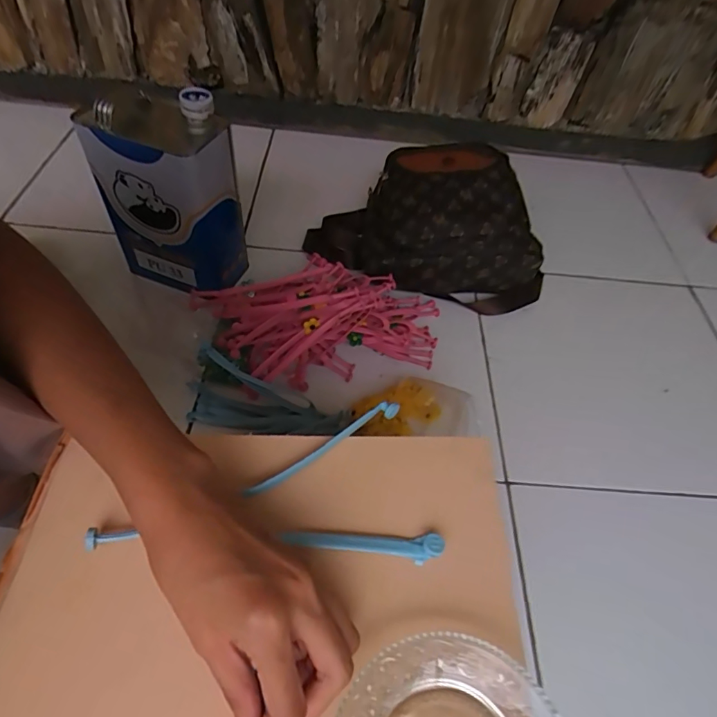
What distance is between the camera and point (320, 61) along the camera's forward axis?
0.891 metres

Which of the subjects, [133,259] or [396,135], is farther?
[396,135]

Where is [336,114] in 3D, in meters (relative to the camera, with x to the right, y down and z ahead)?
(-0.047, -0.505, 0.973)

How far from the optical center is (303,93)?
0.949 meters

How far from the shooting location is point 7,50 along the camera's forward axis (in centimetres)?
88.7

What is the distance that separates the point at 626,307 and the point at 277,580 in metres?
0.755

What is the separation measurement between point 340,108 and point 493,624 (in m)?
0.971

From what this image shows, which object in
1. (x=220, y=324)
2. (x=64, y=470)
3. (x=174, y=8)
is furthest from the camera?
(x=174, y=8)

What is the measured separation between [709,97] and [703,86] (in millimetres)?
43

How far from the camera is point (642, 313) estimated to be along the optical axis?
768mm

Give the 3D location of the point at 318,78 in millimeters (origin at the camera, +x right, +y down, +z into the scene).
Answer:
(-78, -547, 919)

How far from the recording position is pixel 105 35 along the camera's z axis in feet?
2.867

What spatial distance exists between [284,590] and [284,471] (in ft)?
0.296

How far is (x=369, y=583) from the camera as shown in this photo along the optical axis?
0.268 meters

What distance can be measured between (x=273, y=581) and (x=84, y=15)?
3.503 feet

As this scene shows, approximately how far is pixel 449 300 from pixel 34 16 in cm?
90.7

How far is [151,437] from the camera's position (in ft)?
0.816

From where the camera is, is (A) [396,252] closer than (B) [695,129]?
Yes

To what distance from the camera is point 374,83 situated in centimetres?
92.8

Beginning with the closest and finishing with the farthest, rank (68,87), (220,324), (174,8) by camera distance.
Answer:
1. (220,324)
2. (174,8)
3. (68,87)

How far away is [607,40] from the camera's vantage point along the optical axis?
0.818 meters

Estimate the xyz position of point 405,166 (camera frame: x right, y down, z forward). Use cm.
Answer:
(7.2, -29.5, 72.1)

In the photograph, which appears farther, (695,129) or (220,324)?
(695,129)
